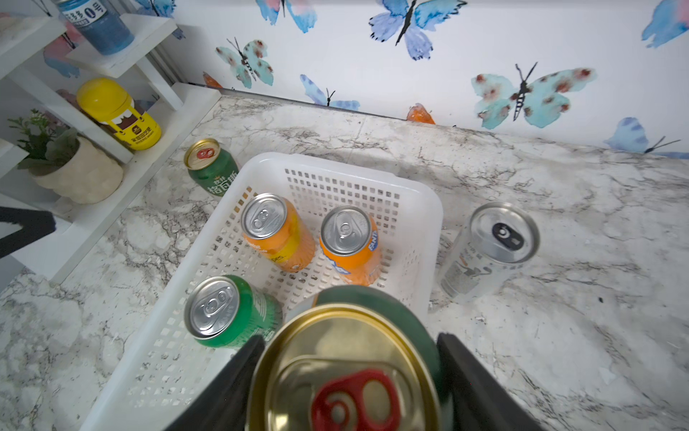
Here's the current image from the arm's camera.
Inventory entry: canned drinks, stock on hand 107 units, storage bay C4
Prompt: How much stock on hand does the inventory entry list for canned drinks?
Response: 107 units

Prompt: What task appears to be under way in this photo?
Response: A gripper seems to be moving drink cans into or out of a basket.

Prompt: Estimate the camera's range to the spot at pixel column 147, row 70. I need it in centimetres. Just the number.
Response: 48.6

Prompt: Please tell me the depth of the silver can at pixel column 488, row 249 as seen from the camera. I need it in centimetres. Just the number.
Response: 19.7

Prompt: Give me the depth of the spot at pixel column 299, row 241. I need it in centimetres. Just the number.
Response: 29.4

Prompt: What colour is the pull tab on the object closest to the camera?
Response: Red

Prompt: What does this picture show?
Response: A gripper holds a drink can over a white perforated basket with other cans in it, on a marble-patterned surface beside a wall decorated with butterflies.

